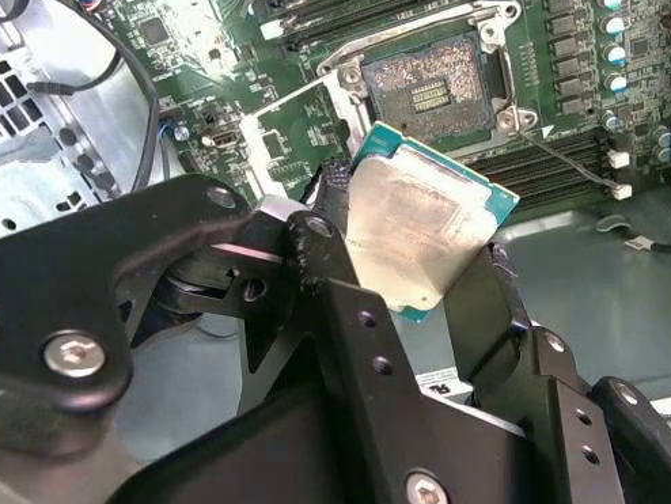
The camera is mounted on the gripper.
### distance the point at (340,49) and the point at (424,283)
(Unit: cm)
around 15.9 cm

### Could you estimate how much farther the point at (340,49) is from the camera than the point at (279,242) (cm)?
around 15.5 cm

### Say how far the point at (50,348) is from the point at (103,343). (Unit: cm)
around 0.6 cm

### Is the point at (103,343) out past 10 cm from the camera? (yes/no)
no

### please estimate depth for the point at (351,458)
(Unit: cm)
around 6.6 cm

